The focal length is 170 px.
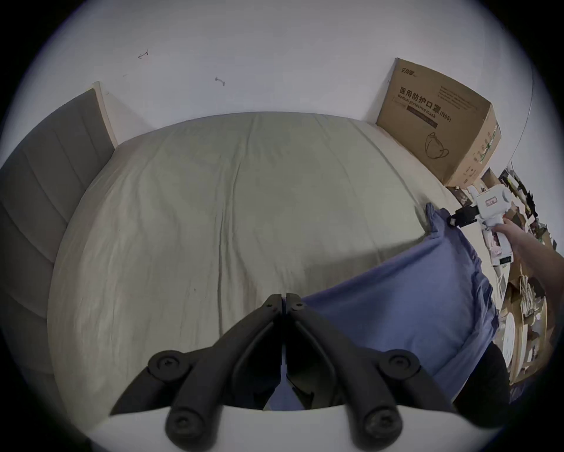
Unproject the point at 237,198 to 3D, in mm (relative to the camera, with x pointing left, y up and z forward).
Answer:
(85, 55, 310)

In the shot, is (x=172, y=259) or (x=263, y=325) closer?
(x=263, y=325)

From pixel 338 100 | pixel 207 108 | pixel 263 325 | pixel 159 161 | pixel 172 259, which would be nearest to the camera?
pixel 263 325

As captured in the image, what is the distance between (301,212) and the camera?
0.997ft

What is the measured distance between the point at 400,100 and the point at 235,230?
1075 millimetres

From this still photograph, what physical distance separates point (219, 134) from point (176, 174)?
0.231m

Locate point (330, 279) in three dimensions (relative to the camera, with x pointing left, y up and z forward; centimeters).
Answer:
(-7.0, -7.8, 23.2)

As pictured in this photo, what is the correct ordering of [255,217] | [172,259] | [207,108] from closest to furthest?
[172,259] → [255,217] → [207,108]

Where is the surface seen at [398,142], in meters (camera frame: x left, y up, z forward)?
(-0.642, 0.464, 0.699)

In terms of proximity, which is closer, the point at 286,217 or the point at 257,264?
the point at 257,264

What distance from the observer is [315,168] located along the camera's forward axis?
395mm

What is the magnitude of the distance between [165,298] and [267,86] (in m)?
0.844

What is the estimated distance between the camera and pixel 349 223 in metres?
0.299

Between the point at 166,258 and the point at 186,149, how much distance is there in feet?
1.179

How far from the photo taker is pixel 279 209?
0.987 feet

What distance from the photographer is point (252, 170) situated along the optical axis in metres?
0.366

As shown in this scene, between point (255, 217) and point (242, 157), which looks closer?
point (255, 217)

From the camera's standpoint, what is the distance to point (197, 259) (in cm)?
22.9

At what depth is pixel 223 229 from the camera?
0.871 ft

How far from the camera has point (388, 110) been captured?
709 millimetres

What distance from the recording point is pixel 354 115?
0.778m

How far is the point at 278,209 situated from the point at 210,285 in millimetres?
173

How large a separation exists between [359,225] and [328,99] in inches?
30.27
